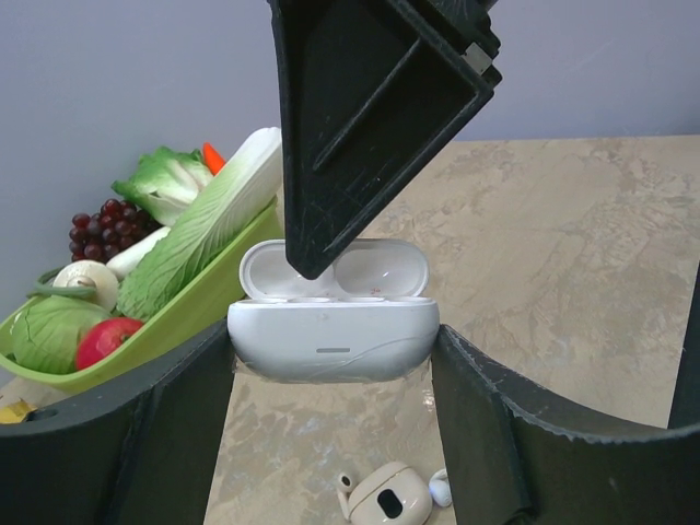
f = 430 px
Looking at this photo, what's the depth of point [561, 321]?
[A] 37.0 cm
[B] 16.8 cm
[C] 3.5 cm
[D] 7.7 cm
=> A
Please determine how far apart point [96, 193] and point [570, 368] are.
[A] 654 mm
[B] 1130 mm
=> A
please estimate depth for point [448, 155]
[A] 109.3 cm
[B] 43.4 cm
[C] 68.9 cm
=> C
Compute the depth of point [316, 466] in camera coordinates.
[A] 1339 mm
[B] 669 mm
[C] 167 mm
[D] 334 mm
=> D
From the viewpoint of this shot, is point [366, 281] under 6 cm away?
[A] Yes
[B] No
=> B
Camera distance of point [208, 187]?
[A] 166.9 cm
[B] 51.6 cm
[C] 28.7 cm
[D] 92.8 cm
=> B
